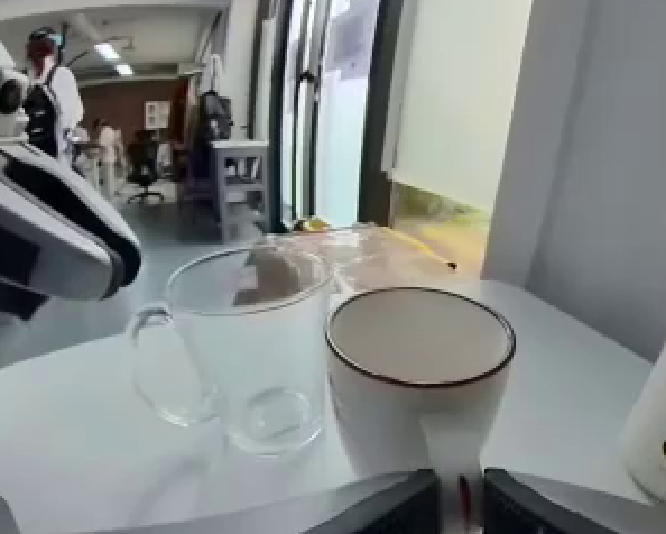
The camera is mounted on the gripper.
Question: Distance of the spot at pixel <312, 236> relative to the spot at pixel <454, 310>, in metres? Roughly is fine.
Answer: 0.62 metres.

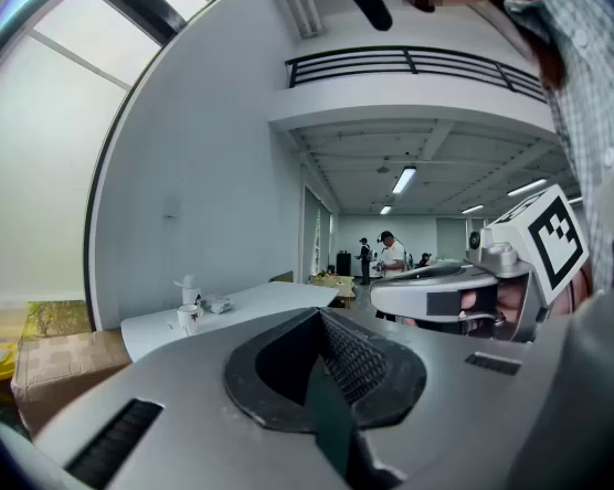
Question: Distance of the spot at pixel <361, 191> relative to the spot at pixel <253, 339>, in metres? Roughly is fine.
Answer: 4.43 metres.

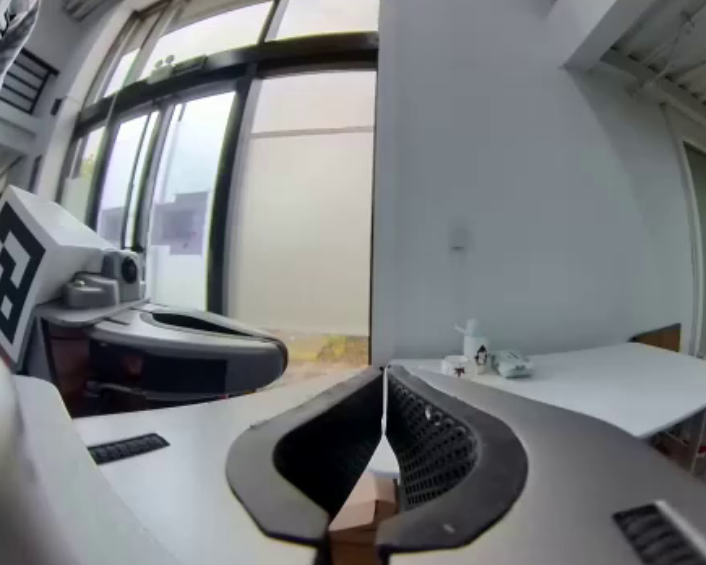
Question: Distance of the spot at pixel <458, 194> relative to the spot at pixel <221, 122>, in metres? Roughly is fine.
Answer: 1.72 metres.

